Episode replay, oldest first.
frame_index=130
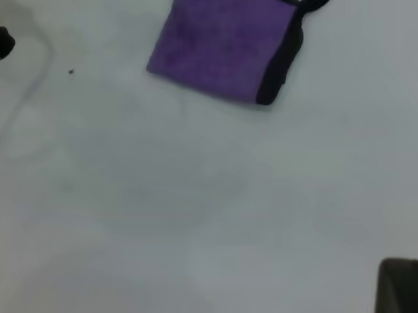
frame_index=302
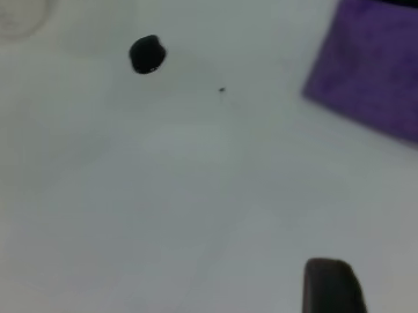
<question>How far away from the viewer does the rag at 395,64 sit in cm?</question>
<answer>54.0 centimeters</answer>
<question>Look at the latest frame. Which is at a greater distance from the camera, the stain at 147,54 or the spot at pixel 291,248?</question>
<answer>the stain at 147,54</answer>
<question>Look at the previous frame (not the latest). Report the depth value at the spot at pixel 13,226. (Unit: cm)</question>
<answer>52.1 centimeters</answer>
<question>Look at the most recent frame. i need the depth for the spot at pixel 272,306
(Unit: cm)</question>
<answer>49.0 centimeters</answer>
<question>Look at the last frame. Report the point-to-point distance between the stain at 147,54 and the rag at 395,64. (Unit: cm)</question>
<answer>20.1 centimeters</answer>
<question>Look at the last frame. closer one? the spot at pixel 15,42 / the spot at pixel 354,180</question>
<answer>the spot at pixel 354,180</answer>
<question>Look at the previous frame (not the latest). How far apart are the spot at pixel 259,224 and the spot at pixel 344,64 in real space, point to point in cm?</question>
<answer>15.9 centimeters</answer>
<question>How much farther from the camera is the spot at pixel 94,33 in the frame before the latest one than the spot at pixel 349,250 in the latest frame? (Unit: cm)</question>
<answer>10.7 centimeters</answer>
